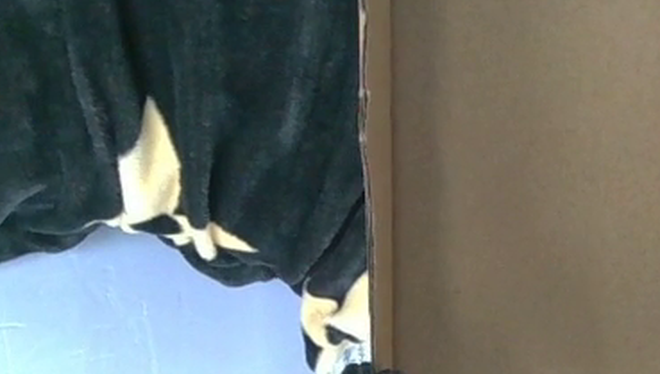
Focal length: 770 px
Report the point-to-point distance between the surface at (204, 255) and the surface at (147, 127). That's roughly 9.8 cm.
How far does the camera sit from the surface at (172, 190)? Close to 43.3 cm.
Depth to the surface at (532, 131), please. I'd estimate 17.8 cm.
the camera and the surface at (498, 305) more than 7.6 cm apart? Yes
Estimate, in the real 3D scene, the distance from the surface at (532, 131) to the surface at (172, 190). The distance is about 28.8 cm.
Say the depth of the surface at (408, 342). Maybe 17.0 cm.
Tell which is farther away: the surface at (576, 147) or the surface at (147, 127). The surface at (147, 127), I'd say.
